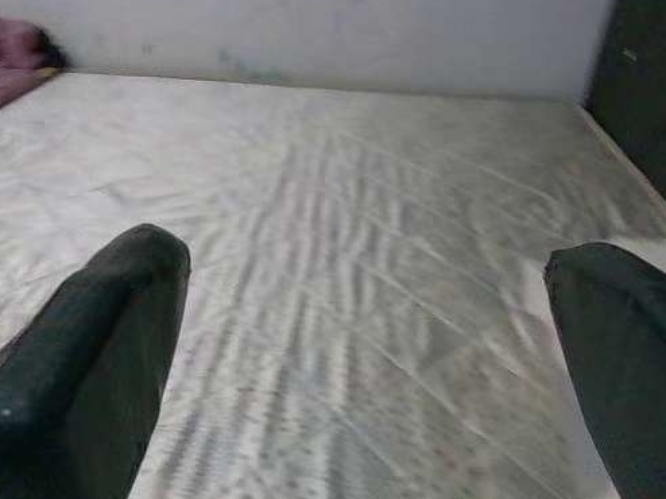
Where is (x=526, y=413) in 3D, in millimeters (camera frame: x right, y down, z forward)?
(192, 163, 552)

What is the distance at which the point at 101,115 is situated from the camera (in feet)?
3.613

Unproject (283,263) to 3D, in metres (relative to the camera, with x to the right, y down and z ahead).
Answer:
(-0.065, 0.019, 0.726)

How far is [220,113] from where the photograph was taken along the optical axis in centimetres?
112.6

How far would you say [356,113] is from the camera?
115.0 cm

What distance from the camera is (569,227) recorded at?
827 millimetres

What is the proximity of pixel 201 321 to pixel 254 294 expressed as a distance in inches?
2.94

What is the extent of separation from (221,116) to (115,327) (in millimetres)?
1101

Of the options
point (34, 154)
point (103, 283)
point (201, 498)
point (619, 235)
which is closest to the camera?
point (103, 283)

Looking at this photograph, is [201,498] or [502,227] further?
[502,227]

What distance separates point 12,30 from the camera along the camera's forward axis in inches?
47.33

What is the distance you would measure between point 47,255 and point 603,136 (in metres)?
1.005

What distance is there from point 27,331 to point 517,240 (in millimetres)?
788

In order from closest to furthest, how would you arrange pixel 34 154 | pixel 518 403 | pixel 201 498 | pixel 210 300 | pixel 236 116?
pixel 201 498 → pixel 518 403 → pixel 210 300 → pixel 34 154 → pixel 236 116

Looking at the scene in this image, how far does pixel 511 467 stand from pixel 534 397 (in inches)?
3.64

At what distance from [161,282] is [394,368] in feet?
1.730

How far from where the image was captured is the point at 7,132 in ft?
3.361

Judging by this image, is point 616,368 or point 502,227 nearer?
point 616,368

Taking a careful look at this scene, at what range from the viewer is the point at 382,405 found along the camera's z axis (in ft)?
1.804

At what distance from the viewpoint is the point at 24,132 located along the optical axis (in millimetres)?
1026

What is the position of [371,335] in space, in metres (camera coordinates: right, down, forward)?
(0.043, 0.097, 0.628)

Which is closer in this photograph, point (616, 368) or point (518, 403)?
point (616, 368)

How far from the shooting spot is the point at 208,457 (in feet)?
1.614
